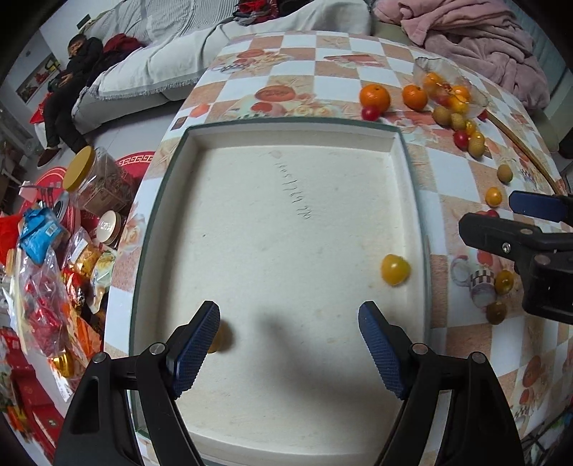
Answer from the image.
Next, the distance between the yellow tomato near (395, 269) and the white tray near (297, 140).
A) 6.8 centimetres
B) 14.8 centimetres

B

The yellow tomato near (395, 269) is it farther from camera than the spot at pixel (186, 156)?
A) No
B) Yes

A

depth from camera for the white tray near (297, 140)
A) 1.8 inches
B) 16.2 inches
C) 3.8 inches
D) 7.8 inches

D

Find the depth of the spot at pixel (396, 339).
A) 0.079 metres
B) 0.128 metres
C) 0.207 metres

A

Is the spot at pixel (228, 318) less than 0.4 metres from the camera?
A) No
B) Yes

B

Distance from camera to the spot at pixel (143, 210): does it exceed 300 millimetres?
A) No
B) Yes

A

